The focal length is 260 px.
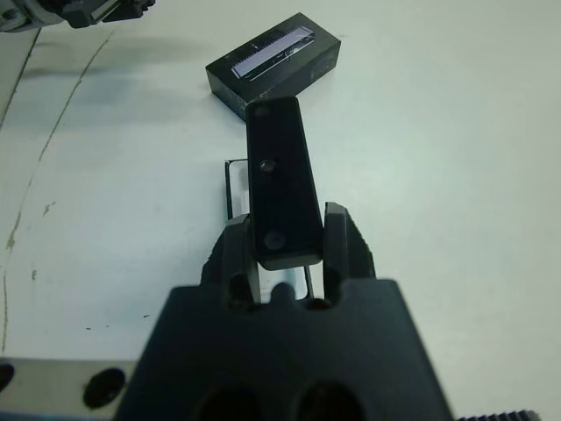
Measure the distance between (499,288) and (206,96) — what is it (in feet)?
0.918

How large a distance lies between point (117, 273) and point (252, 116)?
140mm

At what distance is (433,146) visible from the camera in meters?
0.225

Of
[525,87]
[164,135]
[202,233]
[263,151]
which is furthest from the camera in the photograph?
[525,87]

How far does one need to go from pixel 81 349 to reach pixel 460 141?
0.326m

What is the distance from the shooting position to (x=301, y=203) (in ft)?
0.368

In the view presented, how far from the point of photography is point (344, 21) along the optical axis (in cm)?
27.4

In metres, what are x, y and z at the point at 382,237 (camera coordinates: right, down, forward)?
(0.070, 0.009, 0.195)

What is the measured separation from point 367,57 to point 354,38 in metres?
0.029

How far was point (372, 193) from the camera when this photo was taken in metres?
0.207

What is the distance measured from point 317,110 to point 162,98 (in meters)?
0.138

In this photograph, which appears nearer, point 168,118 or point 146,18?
point 168,118

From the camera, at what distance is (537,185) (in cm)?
21.5

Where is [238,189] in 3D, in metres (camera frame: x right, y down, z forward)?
(-0.035, -0.025, 0.179)

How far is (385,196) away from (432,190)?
0.040 m

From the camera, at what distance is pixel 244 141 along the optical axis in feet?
0.716

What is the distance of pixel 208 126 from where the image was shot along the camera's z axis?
222 mm

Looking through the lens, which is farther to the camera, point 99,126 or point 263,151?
point 99,126

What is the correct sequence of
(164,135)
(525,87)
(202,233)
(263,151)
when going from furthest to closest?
1. (525,87)
2. (164,135)
3. (202,233)
4. (263,151)

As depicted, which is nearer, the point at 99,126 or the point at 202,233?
the point at 202,233

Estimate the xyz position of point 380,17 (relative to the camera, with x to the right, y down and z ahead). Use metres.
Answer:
(0.099, -0.225, 0.279)

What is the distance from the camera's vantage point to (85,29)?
0.846ft

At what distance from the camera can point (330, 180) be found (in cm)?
21.0
